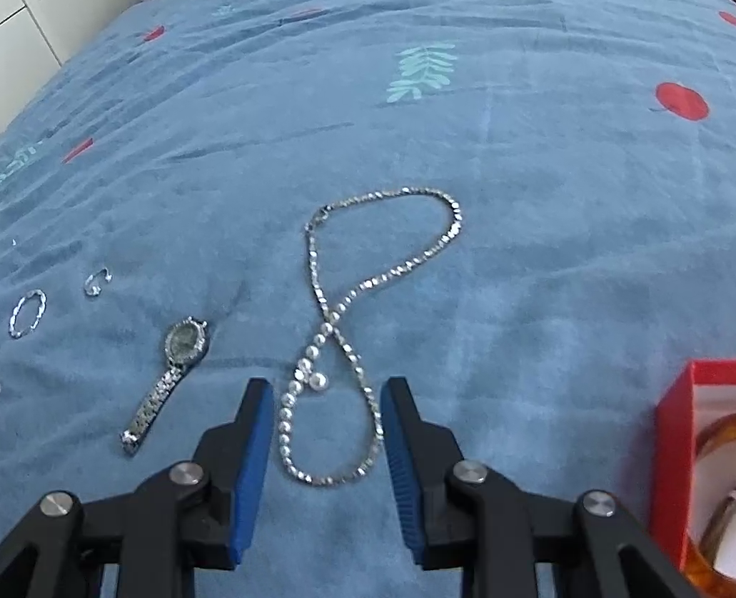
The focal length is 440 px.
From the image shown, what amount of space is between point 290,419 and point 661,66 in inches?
14.57

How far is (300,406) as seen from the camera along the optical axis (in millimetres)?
169

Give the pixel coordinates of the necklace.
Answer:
[383,281]

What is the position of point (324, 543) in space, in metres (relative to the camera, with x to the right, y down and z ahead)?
(-0.013, 0.085, 0.136)

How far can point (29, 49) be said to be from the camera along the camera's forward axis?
2.937 feet

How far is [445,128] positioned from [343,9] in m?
0.284

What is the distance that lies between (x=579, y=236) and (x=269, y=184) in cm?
17.6

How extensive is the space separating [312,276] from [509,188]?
0.361 feet

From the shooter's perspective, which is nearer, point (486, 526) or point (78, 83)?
point (486, 526)

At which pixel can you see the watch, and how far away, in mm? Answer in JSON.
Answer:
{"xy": [175, 371], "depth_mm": 192}

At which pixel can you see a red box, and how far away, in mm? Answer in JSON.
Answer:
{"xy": [669, 438], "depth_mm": 120}

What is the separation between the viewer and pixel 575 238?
0.187 m

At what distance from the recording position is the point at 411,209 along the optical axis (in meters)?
0.218

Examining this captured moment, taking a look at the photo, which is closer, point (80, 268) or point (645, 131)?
point (645, 131)

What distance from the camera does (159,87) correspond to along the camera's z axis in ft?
1.319

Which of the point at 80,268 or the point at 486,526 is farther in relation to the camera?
the point at 80,268

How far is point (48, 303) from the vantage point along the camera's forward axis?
0.242 meters

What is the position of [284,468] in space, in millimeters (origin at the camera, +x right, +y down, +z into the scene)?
(-30, 64, 155)

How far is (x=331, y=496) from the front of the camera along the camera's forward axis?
0.145 meters

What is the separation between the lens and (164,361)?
0.197 m
